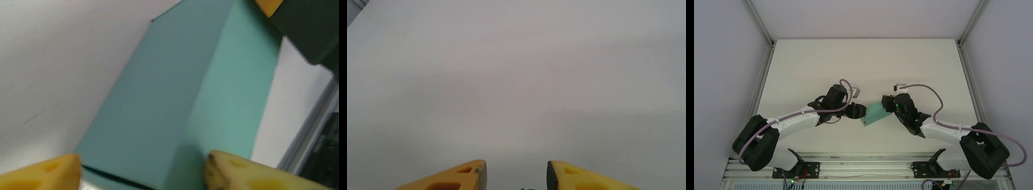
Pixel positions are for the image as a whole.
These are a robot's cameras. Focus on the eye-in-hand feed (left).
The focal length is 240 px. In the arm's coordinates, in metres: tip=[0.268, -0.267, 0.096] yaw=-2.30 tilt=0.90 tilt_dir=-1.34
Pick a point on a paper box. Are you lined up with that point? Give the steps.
Paper box: pixel (179, 113)
Where the gripper would land if lowered straight down: (144, 165)
Error right in the image ~ 0.015 m
Error up in the image ~ 0.020 m
Image right, in the arm's axes = (cos(yaw), sin(yaw)) = (cos(-2.30), sin(-2.30)) = (-0.666, -0.746)
Image up, in the arm's axes = (-sin(yaw), cos(yaw)) = (0.746, -0.666)
Move = error right * image right + error up * image up = 0.015 * (-0.666, -0.746) + 0.020 * (0.746, -0.666) = (0.005, -0.025) m
Goal = tip + move = (0.268, -0.267) + (0.005, -0.025) = (0.273, -0.292) m
Length of the move = sqrt(0.005**2 + (-0.025)**2) = 0.025 m
Lined up (within 0.02 m)? 0.025 >= 0.02, so no
